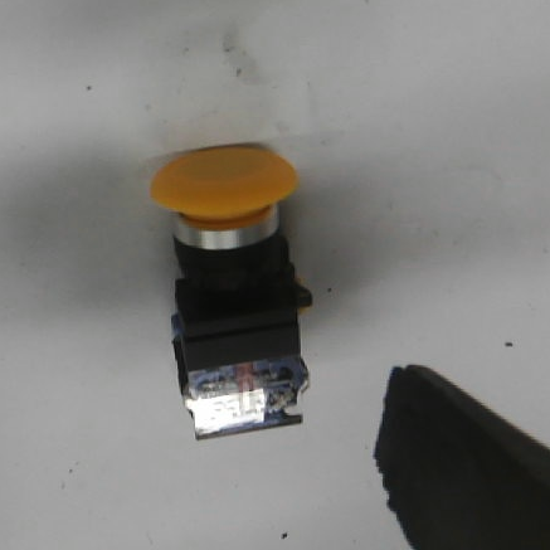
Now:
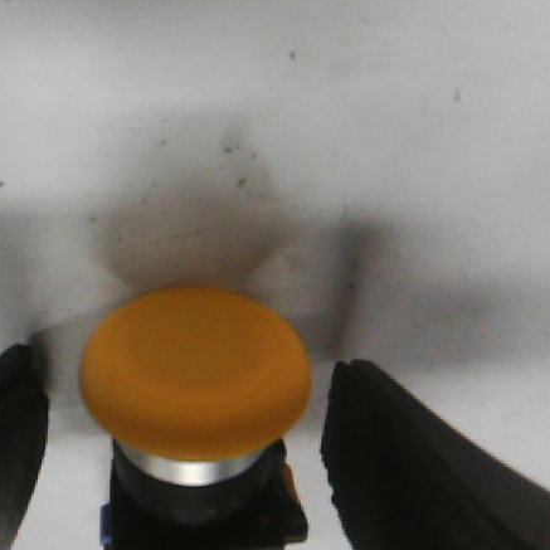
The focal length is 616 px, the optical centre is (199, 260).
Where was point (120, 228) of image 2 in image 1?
[165, 112]
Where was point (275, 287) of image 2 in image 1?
[271, 147]
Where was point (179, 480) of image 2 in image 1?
[220, 246]
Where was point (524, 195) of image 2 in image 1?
[426, 63]
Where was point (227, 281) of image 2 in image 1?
[238, 145]
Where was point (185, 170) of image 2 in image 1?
[202, 67]
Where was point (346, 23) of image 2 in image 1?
out of view
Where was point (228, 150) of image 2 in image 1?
[227, 50]
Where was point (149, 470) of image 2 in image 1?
[201, 238]
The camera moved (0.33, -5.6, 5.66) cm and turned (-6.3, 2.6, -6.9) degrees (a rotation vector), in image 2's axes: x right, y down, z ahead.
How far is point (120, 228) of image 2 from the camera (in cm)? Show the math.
Same point in image 1: (165, 112)
Lens distortion: small
Without the rotation = (165, 112) rotated by (6.3, -2.6, 6.9) degrees = (158, 33)
Disparity in y = 33 − 228 = -195 px
Pixels from centre = 33 − 260 = -227 px
Depth = (focal length × move down − pixels from centre × move ahead) ÷ disparity = (616 × (-5.6) − (-227) × 5.66) ÷ (-195) = (-3449.6 − (-1284.82)) ÷ (-195) = -2164.78 ÷ (-195) = 11.1 cm
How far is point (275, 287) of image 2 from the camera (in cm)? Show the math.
Same point in image 1: (271, 147)
Lens distortion: small
Without the rotation = (271, 147) rotated by (6.3, -2.6, 6.9) degrees = (262, 84)
Disparity in y = 84 − 287 = -203 px
Pixels from centre = 84 − 260 = -176 px
Depth = (focal length × move down − pixels from centre × move ahead) ÷ disparity = (616 × (-5.6) − (-176) × 5.66) ÷ (-203) = (-3449.6 − (-996.16)) ÷ (-203) = -2453.44 ÷ (-203) = 12.1 cm
